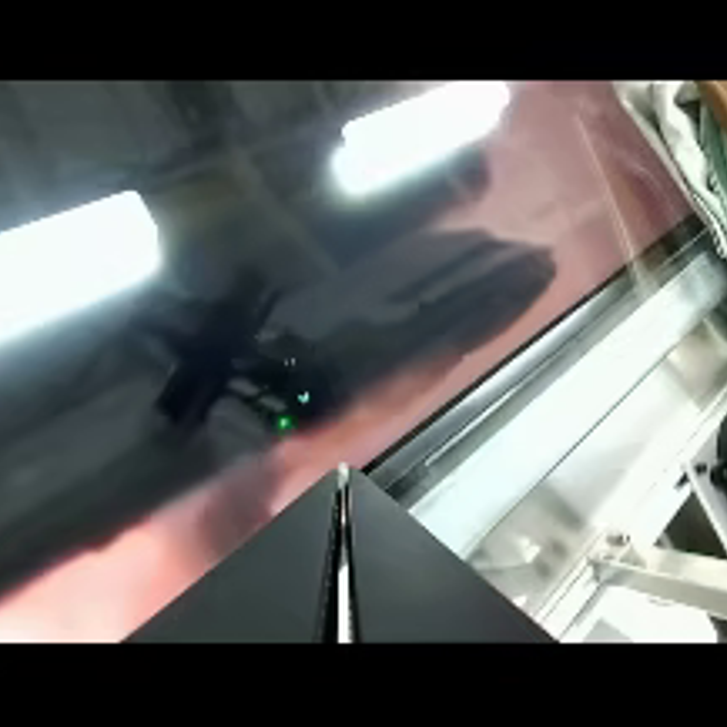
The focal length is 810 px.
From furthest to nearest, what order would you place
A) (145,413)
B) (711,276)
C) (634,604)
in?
(711,276) > (634,604) > (145,413)

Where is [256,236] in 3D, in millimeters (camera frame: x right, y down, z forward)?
(-54, -64, 405)

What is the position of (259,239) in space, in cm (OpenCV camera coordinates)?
(-5.2, -6.3, 40.6)

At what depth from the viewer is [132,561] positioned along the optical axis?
329 millimetres

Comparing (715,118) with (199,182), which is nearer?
(199,182)

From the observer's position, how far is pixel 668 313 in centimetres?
61.4

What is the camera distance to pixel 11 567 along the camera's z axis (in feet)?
0.987

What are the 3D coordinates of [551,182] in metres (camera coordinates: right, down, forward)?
(0.131, -0.127, 0.569)

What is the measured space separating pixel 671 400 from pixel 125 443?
0.409 metres

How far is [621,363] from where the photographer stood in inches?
22.13

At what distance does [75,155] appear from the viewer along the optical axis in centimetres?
35.5

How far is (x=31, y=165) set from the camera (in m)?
0.341

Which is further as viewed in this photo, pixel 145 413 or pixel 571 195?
pixel 571 195

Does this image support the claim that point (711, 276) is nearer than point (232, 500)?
No

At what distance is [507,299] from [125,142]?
25.4 cm

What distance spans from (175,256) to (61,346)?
0.235ft

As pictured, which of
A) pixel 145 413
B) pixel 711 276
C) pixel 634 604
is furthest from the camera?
pixel 711 276

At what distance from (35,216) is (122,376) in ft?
0.253

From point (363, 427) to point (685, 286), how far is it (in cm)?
34.7

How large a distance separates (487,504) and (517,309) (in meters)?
0.134

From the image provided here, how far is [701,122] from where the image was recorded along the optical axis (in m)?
0.666

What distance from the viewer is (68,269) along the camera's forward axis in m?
0.341

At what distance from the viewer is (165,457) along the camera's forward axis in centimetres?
34.9
